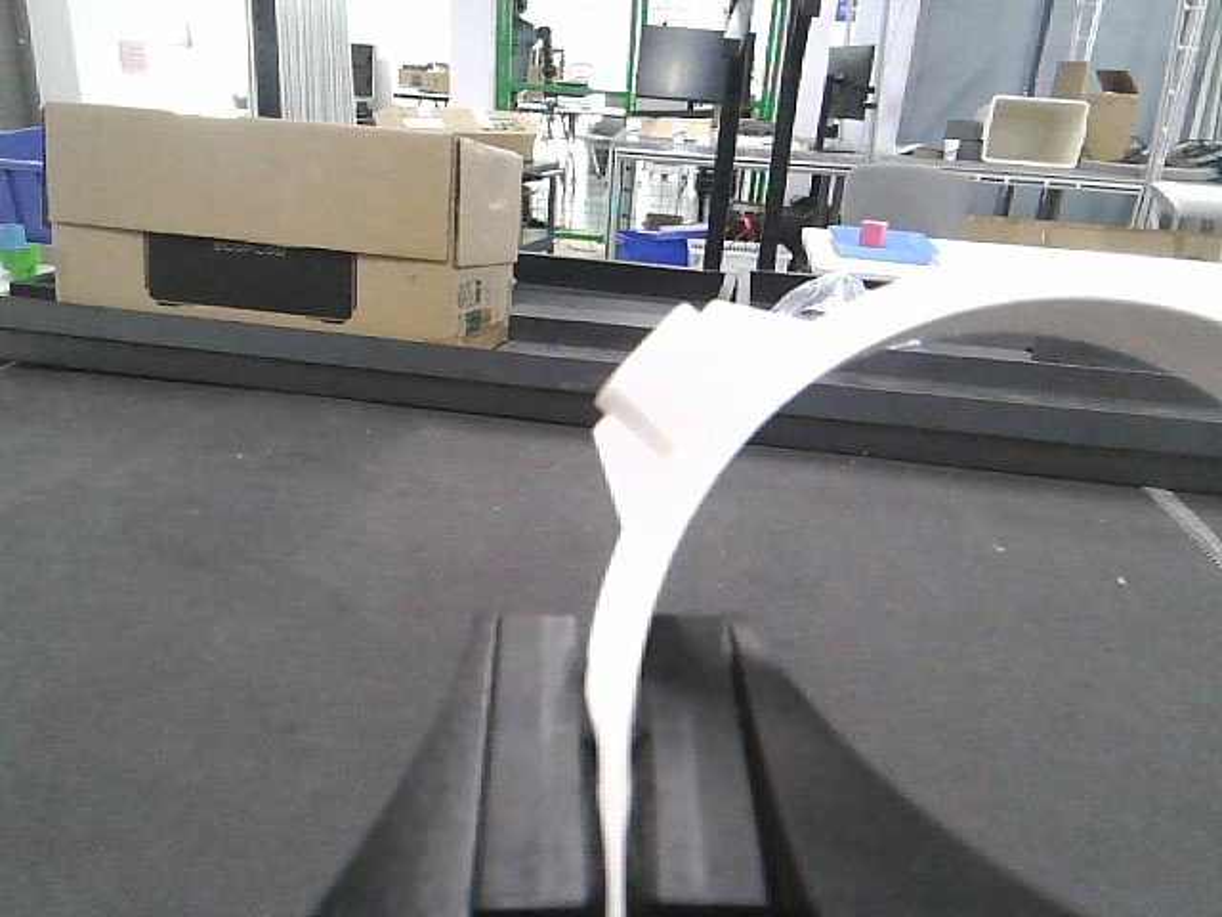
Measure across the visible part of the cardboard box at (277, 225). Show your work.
Actual size ≈ 22.1 cm
Opposite edges: (270, 324), (286, 120)
Size in pixels = sqrt((286 - 270)^2 + (324 - 120)^2) = 205 px
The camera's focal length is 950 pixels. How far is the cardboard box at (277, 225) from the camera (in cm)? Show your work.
Depth = focal length * actual size / size in pixels = 950 * 22.1 / 205 = 102.4 cm
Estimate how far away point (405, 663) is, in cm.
62.8
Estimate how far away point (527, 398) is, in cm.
102.8
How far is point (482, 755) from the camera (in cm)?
8.5
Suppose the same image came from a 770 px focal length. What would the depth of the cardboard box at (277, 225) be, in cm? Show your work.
Depth = focal length * actual size / size in pixels = 770 * 22.1 / 205 = 83.0 cm
